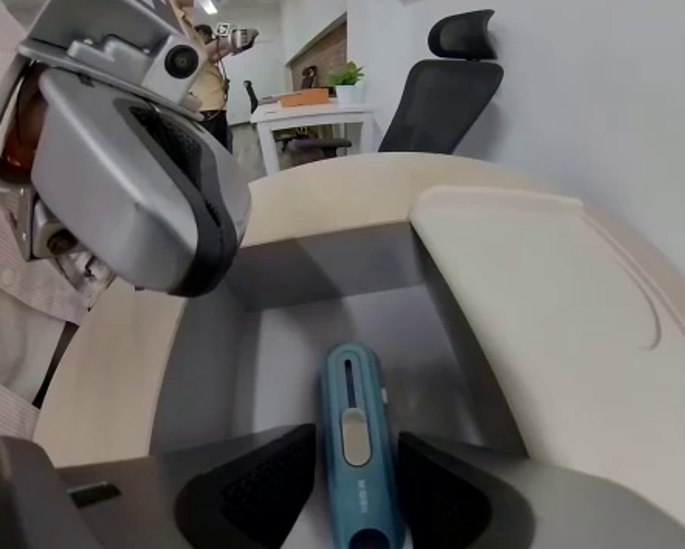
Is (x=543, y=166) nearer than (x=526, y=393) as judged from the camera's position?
No

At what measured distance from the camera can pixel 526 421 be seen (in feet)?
0.195

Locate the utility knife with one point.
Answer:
(354, 444)

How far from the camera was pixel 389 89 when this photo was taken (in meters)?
1.114

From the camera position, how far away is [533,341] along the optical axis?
0.260ft

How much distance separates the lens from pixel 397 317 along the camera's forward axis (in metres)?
0.162

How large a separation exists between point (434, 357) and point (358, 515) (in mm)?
101

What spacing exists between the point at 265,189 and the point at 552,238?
1.105ft

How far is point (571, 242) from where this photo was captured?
0.123m

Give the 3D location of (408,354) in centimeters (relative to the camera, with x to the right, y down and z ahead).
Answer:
(4.3, 5.1, 14.1)

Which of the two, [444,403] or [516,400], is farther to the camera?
[444,403]

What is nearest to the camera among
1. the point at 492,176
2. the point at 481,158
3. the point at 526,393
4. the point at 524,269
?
the point at 526,393

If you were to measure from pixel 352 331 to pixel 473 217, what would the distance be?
4.34 inches

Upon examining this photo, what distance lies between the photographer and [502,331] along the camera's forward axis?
85 mm

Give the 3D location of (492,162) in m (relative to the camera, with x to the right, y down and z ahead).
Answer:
(0.545, -0.437, 0.749)

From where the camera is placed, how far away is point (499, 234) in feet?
0.422

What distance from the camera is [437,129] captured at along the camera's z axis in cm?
68.4

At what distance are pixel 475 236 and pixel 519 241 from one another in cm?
3.3
